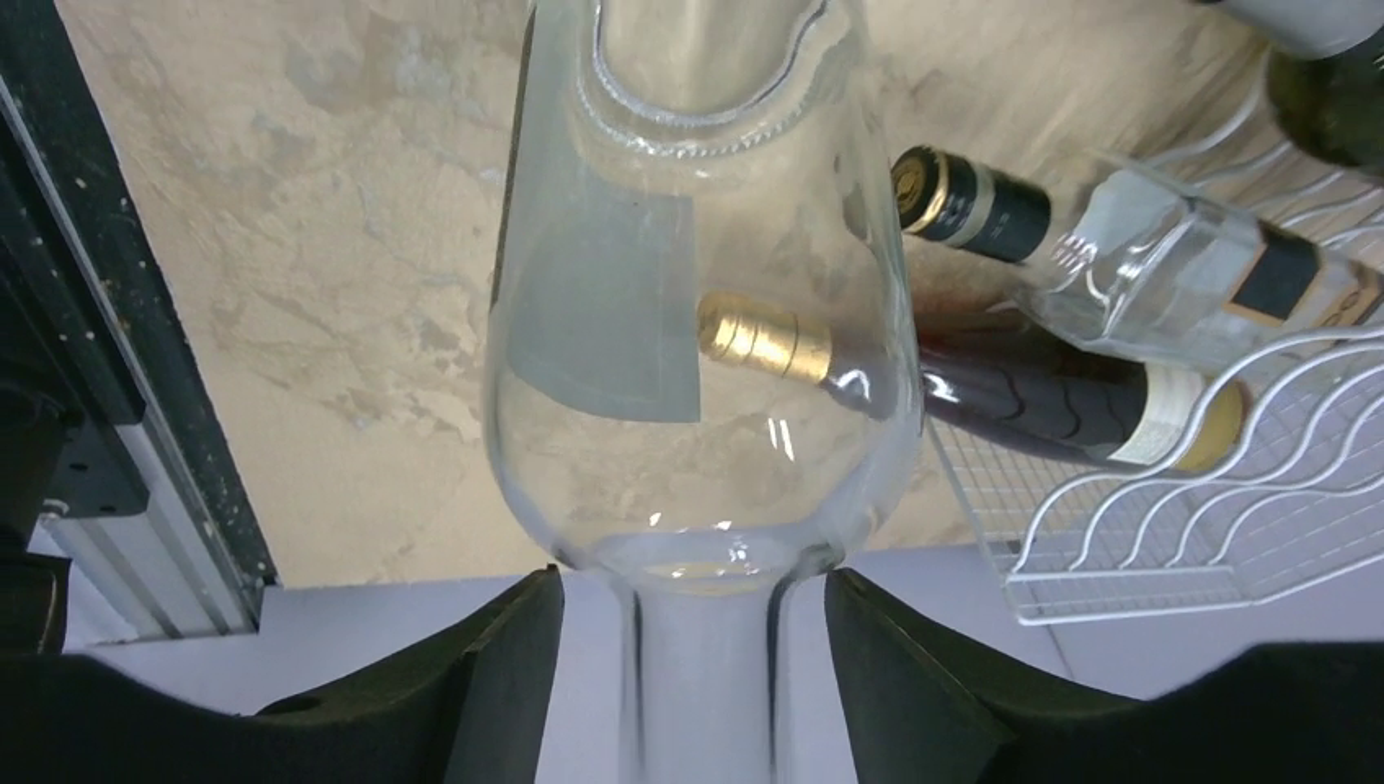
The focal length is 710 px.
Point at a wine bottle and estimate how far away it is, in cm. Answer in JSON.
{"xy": [1166, 281], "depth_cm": 25.7}
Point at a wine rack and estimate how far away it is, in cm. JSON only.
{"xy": [1131, 539], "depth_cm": 39.5}
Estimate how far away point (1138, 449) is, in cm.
35.7
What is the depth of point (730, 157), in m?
0.210
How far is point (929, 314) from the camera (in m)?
0.324
